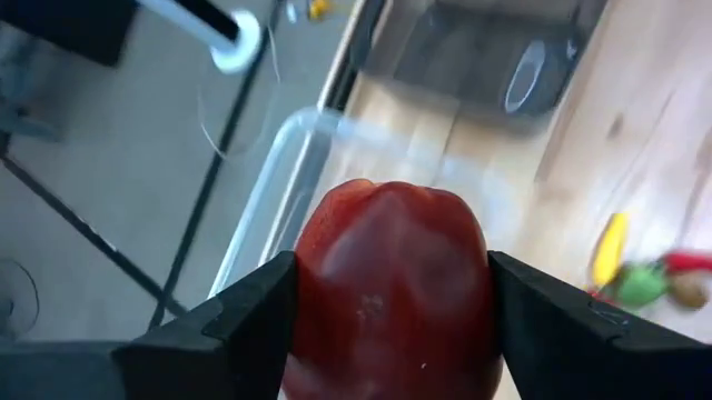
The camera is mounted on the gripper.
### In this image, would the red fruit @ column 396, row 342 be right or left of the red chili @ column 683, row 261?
left

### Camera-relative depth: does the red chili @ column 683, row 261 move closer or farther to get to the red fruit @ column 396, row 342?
closer

